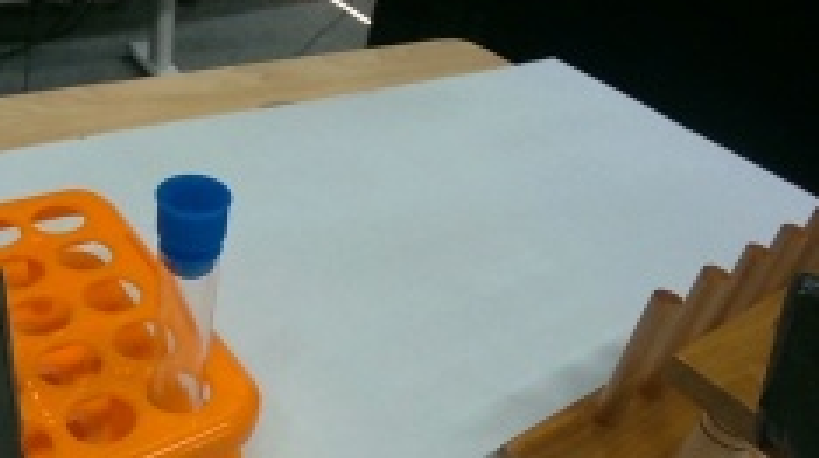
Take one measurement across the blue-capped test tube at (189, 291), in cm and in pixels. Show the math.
Real size ≈ 1.3 cm
Edge pixels: (158, 290), (214, 293)
Size in the image = √((214 - 158)² + (293 - 290)²) = 56 px
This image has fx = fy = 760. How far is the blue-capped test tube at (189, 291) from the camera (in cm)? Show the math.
Distance = focal length · real size / size in the image = 760 · 1.3 / 56 = 17.6 cm
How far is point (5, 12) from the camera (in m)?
2.06
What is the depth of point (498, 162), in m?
0.46
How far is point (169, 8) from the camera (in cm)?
178.6
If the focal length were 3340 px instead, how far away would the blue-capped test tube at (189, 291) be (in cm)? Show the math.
Distance = focal length · real size / size in the image = 3340 · 1.3 / 56 = 77.5 cm
